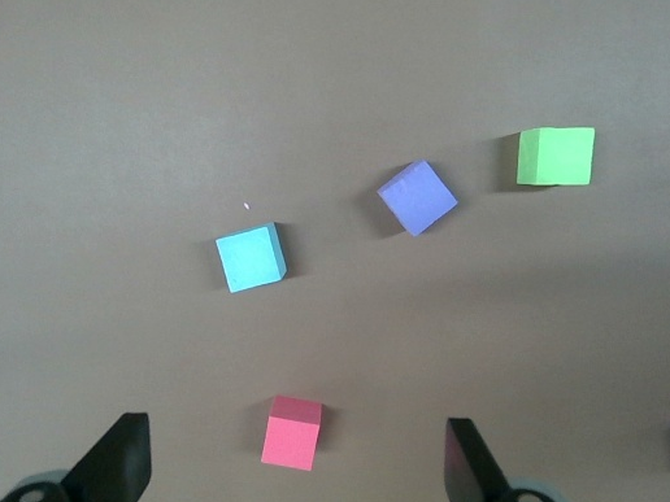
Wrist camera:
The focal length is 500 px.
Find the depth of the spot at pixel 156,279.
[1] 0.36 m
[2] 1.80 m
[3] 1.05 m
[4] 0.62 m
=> [4]
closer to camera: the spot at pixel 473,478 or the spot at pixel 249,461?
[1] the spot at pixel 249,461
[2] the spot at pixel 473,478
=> [2]
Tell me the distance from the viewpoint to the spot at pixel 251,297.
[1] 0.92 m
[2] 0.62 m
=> [2]
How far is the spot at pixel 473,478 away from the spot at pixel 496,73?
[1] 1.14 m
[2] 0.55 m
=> [2]
